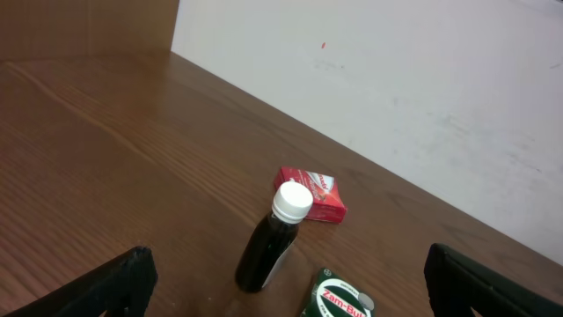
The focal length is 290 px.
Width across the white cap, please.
~2.9 centimetres

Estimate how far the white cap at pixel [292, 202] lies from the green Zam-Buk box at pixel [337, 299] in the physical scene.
~11.6 centimetres

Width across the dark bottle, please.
~3.2 centimetres

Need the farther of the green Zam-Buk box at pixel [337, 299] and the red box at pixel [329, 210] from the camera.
The red box

